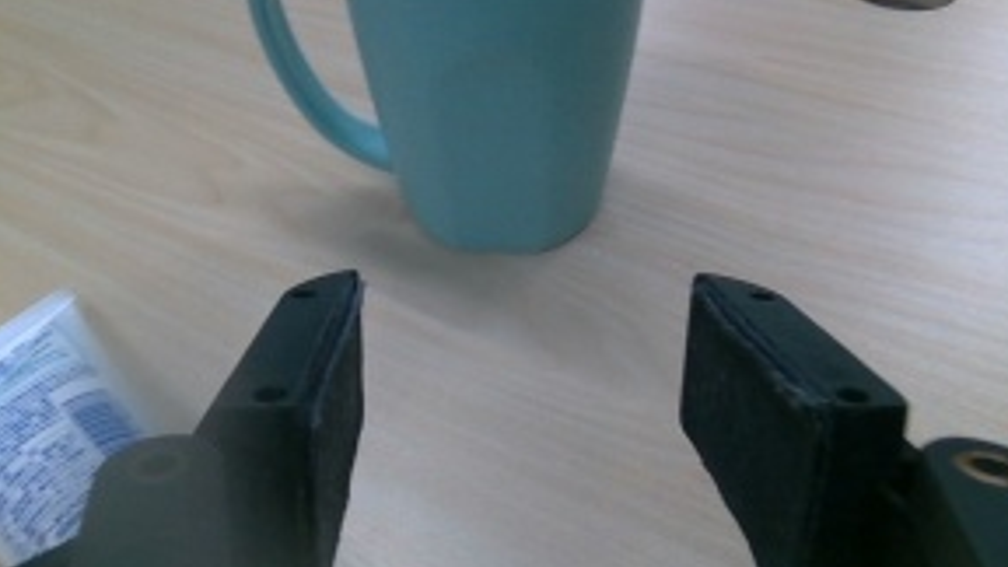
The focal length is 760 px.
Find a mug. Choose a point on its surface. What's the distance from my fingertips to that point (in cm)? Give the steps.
Where the fingertips would meet: at (517, 327), depth ≈ 11.2 cm
Mug: at (502, 124), depth ≈ 21.2 cm
Ahead = object depth - fingertip depth = 21.2 - 11.2 = 10.0 cm
Right of the fingertips ≈ 0.4 cm
Down from the fingertips ≈ -5.1 cm
Total distance = √(ahead² + right² + down²) = √(10.0² + 0.4² + (-5.1)²) = 11.2 cm
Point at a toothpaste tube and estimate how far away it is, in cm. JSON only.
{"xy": [12, 418], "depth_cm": 19.1}
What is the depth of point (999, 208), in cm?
25.5
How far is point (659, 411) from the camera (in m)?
0.210
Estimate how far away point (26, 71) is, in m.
0.366
